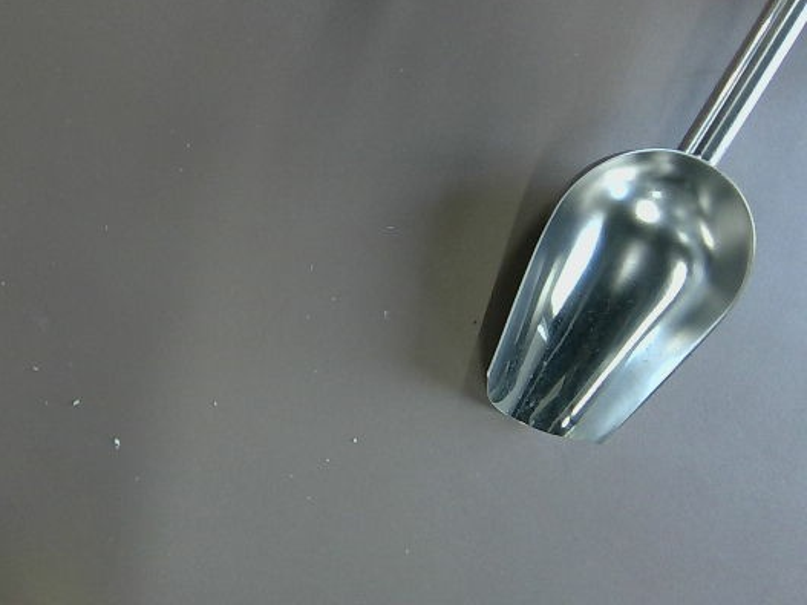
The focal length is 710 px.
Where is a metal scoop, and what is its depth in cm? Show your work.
Location: (642, 261)
Opposite edges: (612, 156), (746, 278)
Apparent size = √((746 − 612)² + (278 − 156)²) = 181 px
Physical size ≈ 8.5 cm
Depth = focal length × physical size ÷ apparent size = 710 × 8.5 ÷ 181 = 33.3 cm
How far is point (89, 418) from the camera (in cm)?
33.4
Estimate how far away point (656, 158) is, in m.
0.323
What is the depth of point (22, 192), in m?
0.330
